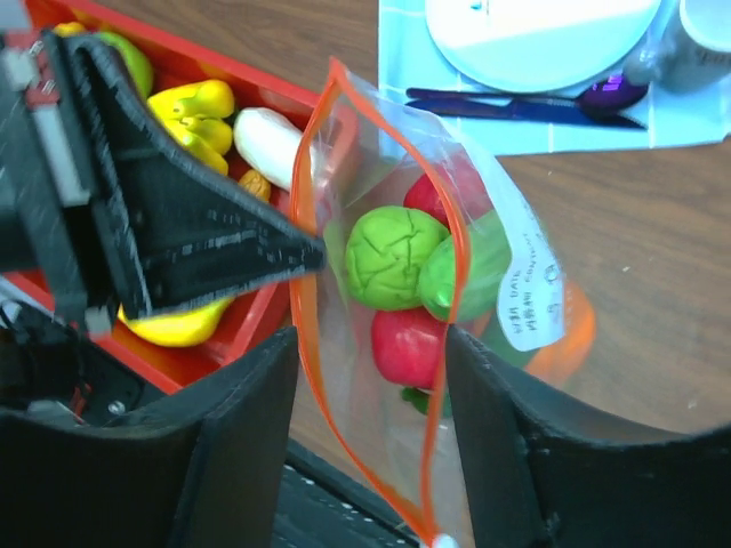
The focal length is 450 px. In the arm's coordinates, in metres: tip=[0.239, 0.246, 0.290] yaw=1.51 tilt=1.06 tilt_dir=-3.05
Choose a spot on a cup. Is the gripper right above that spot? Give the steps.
Cup: pixel (689, 59)
Where the gripper would land: (450, 347)
Gap right in the image: about 0.185 m
Gap up in the image: about 0.206 m
Image right, in the arm's axes = (cos(yaw), sin(yaw)) = (cos(1.51), sin(1.51)) = (0.061, 0.998)
Image up, in the arm's axes = (-sin(yaw), cos(yaw)) = (-0.998, 0.061)
Move = gap right * image right + gap up * image up = 0.185 * (0.061, 0.998) + 0.206 * (-0.998, 0.061) = (-0.194, 0.197) m
Target = tip + move = (0.239, 0.246) + (-0.194, 0.197) = (0.045, 0.443) m
Length of the move = sqrt((-0.194)^2 + 0.197^2) = 0.276 m
Lined up (within 0.02 m)? 0.276 >= 0.02, so no
